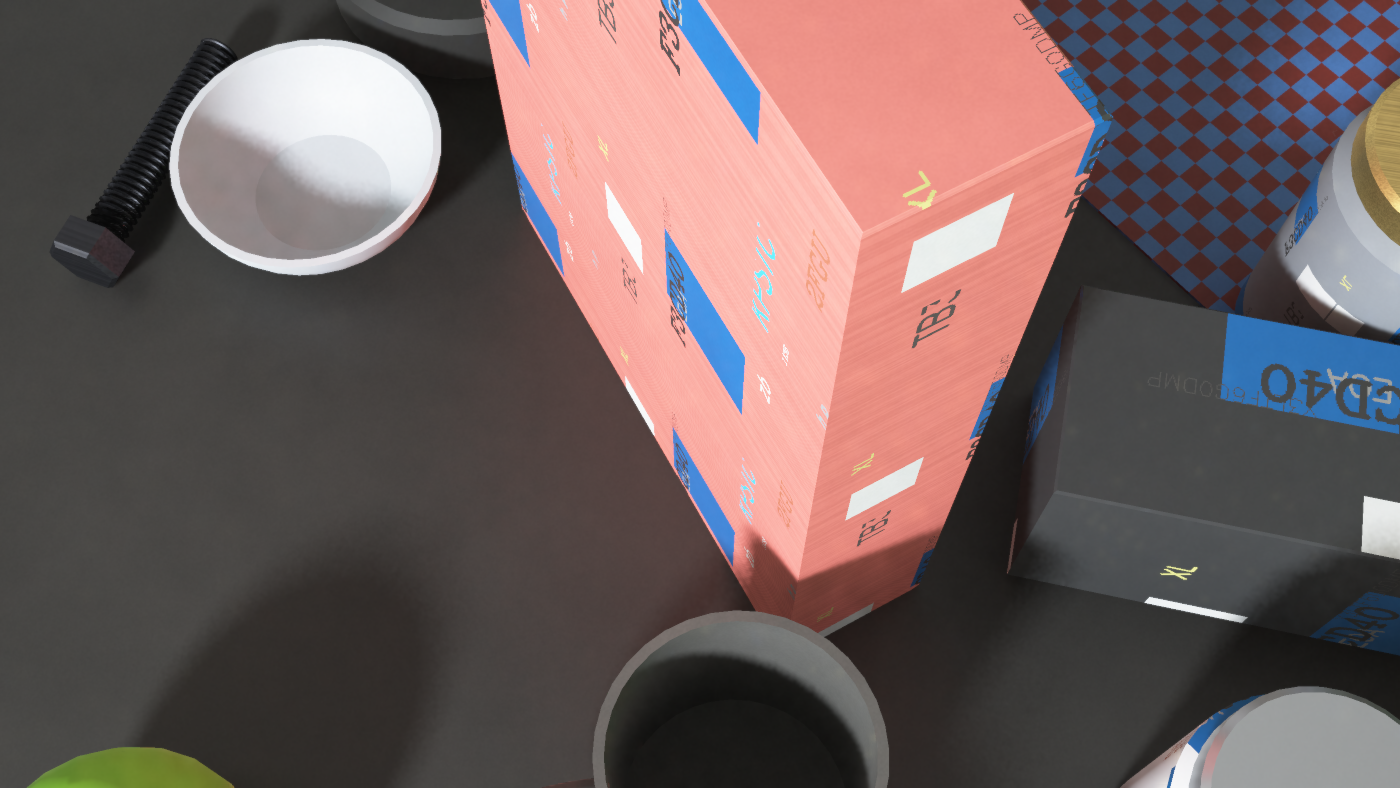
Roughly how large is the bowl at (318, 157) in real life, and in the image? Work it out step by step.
Physical size ≈ 9.6 cm
Edges: (170, 157), (440, 157)
Apparent size = 440 - 170 = 270 px
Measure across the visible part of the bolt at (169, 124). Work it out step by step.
Physical size ≈ 10.6 cm
Edges: (76, 275), (221, 42)
Apparent size = √((221 - 76)² + (275 - 42)²) = 274 px
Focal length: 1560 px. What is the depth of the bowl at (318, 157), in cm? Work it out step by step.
Depth = focal length × physical size / apparent size = 1560 × 9.6 / 270 = 55.5 cm
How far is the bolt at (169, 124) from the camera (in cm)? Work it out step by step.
Depth = focal length × physical size / apparent size = 1560 × 10.6 / 274 = 60.4 cm
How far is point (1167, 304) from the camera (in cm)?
48.0
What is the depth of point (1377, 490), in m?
0.454
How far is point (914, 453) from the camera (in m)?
0.389
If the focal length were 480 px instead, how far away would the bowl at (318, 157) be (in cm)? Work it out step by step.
Depth = focal length × physical size / apparent size = 480 × 9.6 / 270 = 17.1 cm
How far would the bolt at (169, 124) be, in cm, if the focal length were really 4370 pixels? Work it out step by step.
Depth = focal length × physical size / apparent size = 4370 × 10.6 / 274 = 169.1 cm
